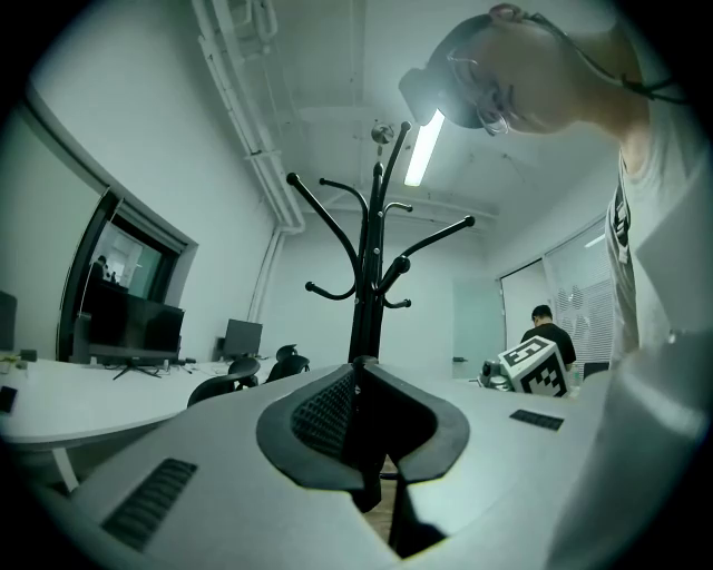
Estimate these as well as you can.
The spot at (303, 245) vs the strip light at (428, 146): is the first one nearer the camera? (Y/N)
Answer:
N
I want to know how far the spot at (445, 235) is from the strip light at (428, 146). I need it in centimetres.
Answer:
approx. 167.0 centimetres
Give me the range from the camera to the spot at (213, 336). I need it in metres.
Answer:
approx. 1.505 metres
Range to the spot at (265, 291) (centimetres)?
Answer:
approx. 248.1 centimetres
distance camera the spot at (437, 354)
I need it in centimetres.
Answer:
approx. 242.4 centimetres
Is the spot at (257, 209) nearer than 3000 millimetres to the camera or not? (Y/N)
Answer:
Y
